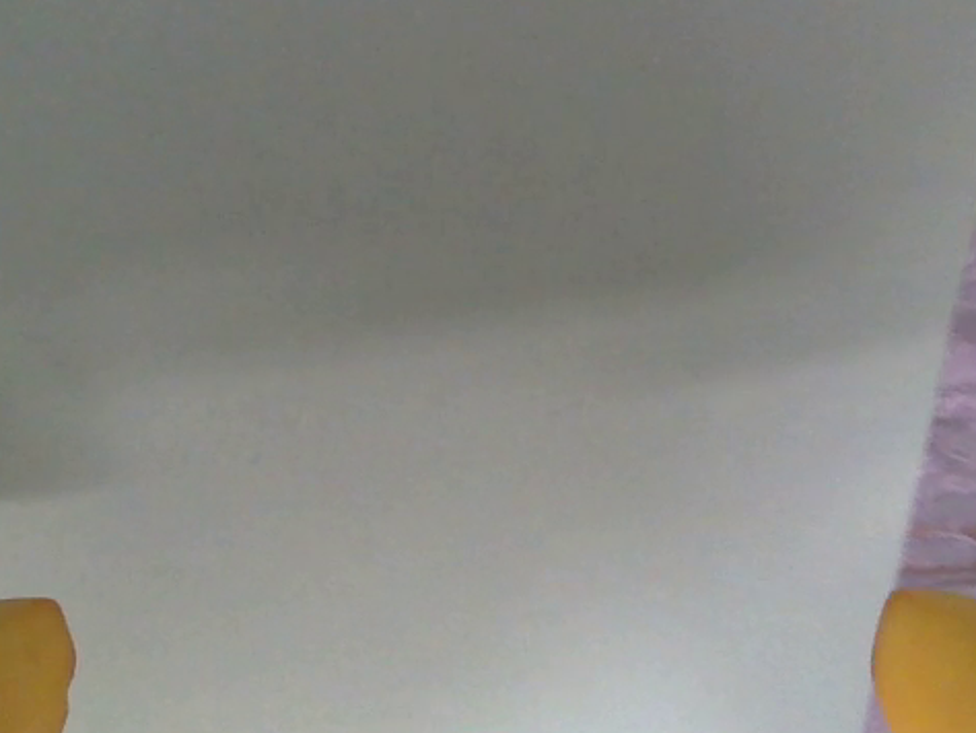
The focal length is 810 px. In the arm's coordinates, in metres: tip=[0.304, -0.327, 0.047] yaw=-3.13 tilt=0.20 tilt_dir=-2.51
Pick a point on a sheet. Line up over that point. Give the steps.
Sheet: at (408, 297)
Spot straight below the gripper: (436, 512)
Error right in the picture ≈ -0.003 m
Error up in the picture ≈ 0.033 m
Picture right, in the arm's axes = (cos(yaw), sin(yaw)) = (cos(-3.13), sin(-3.13)) = (-1.000, -0.012)
Picture up, in the arm's axes = (-sin(yaw), cos(yaw)) = (0.012, -1.000)
Move = error right * picture right + error up * picture up = -0.003 * (-1.000, -0.012) + 0.033 * (0.012, -1.000) = (0.003, -0.033) m
Goal = tip + move = (0.304, -0.327) + (0.003, -0.033) = (0.307, -0.360) m
Distance to move = sqrt(0.003^2 + (-0.033)^2) = 0.033 m
Lined up before the move (within 0.02 m)? 0.033 >= 0.02, so no
